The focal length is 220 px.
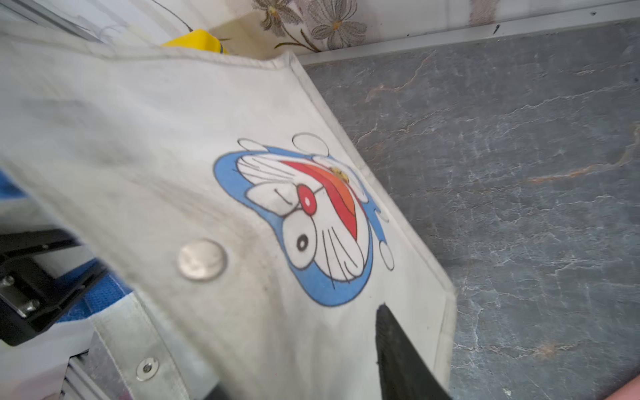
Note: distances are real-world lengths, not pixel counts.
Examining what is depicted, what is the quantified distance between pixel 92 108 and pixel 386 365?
130mm

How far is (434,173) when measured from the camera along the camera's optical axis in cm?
30.4

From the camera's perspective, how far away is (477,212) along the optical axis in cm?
27.8

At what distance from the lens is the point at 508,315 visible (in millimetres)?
250

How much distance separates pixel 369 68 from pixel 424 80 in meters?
0.090

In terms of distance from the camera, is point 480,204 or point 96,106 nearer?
point 96,106

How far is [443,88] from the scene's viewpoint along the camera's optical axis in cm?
31.7

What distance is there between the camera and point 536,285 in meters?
0.245

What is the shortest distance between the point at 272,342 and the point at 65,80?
4.41 inches

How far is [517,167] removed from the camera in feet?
0.881

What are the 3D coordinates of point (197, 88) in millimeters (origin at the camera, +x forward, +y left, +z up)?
(122, 69, 54)

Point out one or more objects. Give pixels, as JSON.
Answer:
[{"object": "printed cloth", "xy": [174, 139]}]

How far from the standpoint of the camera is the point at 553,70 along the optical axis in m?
0.269

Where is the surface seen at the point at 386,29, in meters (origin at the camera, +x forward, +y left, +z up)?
(0.369, -0.103, 0.253)

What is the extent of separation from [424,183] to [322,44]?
12.23 inches

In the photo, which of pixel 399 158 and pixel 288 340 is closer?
pixel 288 340

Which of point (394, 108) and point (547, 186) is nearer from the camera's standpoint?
point (547, 186)

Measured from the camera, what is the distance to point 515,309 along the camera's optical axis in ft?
0.816
